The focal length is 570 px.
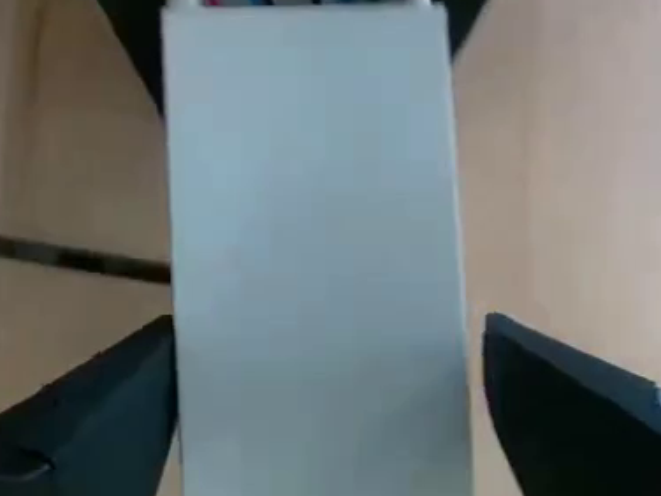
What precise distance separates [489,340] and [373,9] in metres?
0.06

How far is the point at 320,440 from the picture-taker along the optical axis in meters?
0.09

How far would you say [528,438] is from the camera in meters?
0.09

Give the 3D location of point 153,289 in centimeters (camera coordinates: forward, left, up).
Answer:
(13.8, 4.4, -1.0)

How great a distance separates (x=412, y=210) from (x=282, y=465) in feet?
0.15

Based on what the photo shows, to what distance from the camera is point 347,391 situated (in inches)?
3.70

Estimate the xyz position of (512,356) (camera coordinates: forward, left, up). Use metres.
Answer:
(0.095, -0.030, -0.018)

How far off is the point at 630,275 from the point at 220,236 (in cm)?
11.2

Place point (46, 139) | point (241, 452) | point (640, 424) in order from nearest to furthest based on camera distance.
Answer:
point (640, 424) → point (241, 452) → point (46, 139)

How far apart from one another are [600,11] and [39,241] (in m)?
0.15

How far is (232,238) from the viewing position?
9.3 centimetres

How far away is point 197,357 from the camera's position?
3.58 inches

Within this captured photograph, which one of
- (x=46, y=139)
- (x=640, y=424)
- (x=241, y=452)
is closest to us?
(x=640, y=424)

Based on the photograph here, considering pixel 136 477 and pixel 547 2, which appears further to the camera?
pixel 547 2

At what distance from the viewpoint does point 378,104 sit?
0.10 metres

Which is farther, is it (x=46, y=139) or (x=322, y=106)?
(x=46, y=139)

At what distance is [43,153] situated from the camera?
0.14 m

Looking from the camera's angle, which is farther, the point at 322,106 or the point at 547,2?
the point at 547,2

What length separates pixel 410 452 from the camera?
9.5 cm

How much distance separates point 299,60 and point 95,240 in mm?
73

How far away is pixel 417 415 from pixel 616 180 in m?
0.09

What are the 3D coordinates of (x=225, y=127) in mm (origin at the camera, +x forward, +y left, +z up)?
(94, 17, 20)

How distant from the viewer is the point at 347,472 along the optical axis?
0.09m
